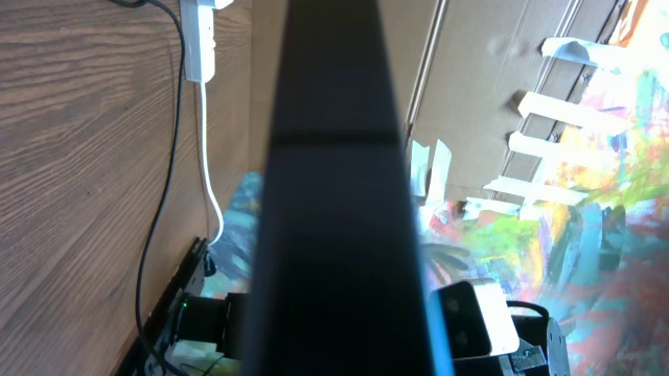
Give me the depth of the surface at (215, 78). In cm, please. Round it. Answer in JSON.
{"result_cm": 61}
distance from the surface at (154, 207) to the surface at (215, 78)? In cm, please. Round it. Answer in JSON.
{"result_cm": 28}
What's the distance from my viewpoint to the surface at (31, 39)? In cm, please. Round it. Answer in JSON.
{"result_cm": 23}
is the camera less than 60 centimeters away from the surface at (143, 71)
Answer in JSON.
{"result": true}
depth from camera for the surface at (490, 158)
In cm, please. Round it. Answer in JSON.
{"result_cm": 101}
From this vantage point, how far off is the surface at (125, 207)? In cm, please. Round it. Answer in JSON.
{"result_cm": 37}
